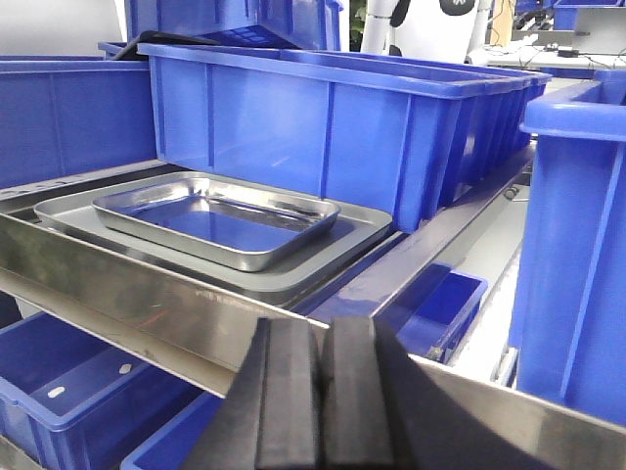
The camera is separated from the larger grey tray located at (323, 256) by 44.2cm.
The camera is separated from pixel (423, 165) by 51.8cm.
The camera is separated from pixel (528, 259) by 28.3cm.
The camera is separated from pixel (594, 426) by 24.8cm.
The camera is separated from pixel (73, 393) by 91.7cm.
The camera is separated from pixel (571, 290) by 25.8cm.
